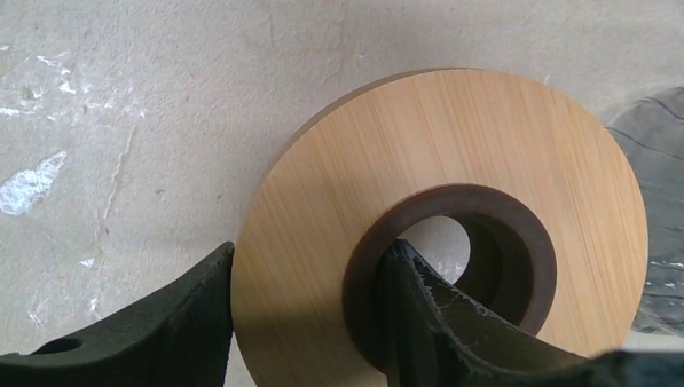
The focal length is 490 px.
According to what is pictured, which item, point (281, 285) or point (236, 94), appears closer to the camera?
point (281, 285)

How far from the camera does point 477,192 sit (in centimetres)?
12.8

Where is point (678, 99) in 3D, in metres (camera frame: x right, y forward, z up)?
(0.138, 0.198, 0.039)

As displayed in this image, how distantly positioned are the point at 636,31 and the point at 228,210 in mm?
193

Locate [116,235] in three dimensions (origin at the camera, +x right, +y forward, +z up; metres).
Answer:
(-0.084, 0.184, -0.015)

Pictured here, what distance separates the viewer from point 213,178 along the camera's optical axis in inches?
7.36

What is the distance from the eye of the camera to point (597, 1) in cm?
20.6

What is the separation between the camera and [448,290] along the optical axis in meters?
0.103

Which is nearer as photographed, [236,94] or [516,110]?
[516,110]

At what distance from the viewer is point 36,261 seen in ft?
0.588

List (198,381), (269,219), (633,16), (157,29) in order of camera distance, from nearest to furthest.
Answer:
(198,381) → (269,219) → (157,29) → (633,16)

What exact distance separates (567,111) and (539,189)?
2.2 centimetres

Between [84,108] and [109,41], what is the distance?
0.025 m

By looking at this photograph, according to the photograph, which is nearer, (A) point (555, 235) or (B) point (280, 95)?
(A) point (555, 235)

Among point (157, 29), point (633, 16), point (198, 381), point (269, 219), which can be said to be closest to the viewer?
point (198, 381)

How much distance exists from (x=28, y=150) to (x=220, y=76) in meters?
0.072

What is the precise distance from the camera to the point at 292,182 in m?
0.120

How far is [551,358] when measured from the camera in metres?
0.065

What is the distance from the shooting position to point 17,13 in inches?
6.35

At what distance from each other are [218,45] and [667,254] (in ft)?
0.587

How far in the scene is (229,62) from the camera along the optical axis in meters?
0.179

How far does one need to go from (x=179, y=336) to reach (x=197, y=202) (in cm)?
10.8

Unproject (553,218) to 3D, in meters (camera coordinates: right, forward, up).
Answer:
(0.058, 0.135, -0.007)
